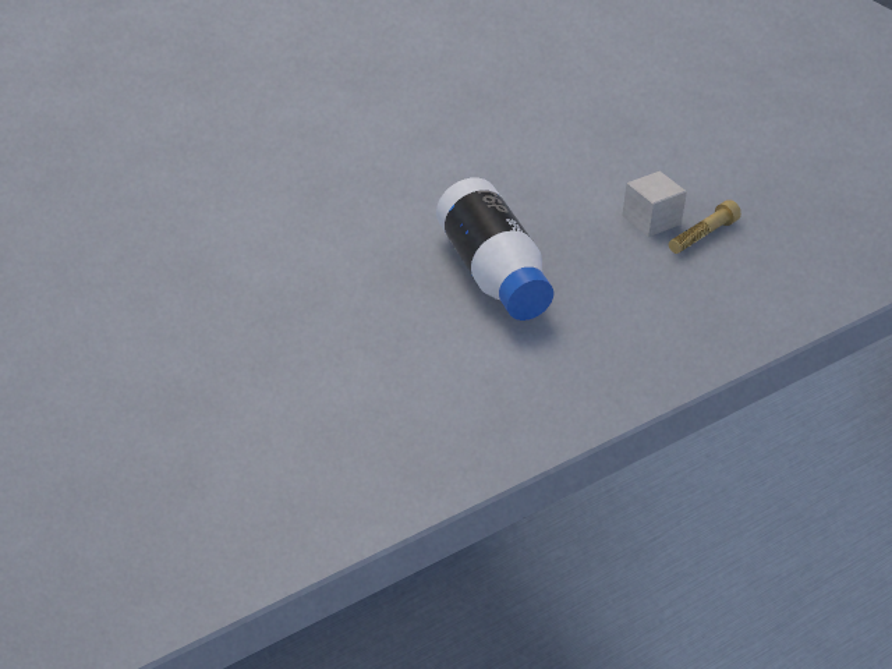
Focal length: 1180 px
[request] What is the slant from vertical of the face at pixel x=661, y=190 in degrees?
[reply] 89 degrees
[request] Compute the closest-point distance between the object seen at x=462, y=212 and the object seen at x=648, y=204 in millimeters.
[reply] 84 mm
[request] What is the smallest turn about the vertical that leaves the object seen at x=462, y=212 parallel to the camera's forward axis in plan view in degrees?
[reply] 21 degrees
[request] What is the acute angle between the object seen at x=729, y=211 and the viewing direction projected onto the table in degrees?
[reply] 47 degrees
